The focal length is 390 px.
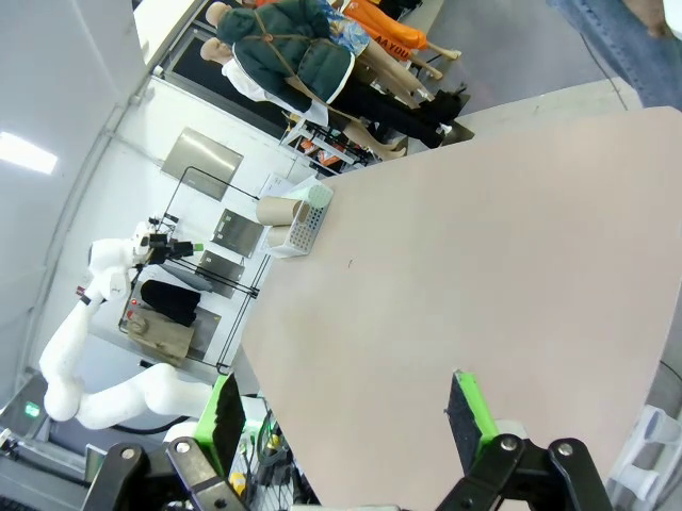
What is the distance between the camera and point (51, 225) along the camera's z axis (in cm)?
308.3

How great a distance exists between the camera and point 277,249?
3.430ft

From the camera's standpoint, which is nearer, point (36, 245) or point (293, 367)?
point (293, 367)

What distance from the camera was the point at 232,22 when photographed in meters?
1.703

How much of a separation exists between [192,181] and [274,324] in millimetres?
3572

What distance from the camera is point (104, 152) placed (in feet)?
11.899

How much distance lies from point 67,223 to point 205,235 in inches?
62.42

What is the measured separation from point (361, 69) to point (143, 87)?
2.939 m

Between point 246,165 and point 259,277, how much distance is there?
1318 millimetres

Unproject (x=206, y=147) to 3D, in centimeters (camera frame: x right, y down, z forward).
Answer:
(-155.1, -138.7, 408.9)

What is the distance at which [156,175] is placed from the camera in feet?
12.775

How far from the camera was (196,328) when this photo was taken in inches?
167.35

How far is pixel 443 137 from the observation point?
2317 millimetres

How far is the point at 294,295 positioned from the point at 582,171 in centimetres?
73.2

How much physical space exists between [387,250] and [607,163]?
1.286ft

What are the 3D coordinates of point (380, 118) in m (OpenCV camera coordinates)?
(0.236, -0.908, 2.213)

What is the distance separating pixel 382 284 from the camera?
0.623 metres

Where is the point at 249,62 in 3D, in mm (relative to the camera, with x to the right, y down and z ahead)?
(-497, -1116, 1845)

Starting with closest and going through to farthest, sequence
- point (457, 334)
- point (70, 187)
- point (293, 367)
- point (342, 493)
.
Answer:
point (457, 334) < point (342, 493) < point (293, 367) < point (70, 187)

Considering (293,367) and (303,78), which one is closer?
(293,367)

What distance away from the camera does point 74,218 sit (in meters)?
3.540

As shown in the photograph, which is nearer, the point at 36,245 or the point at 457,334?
the point at 457,334

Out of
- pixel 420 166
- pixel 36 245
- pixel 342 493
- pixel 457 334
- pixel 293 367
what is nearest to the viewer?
pixel 457 334
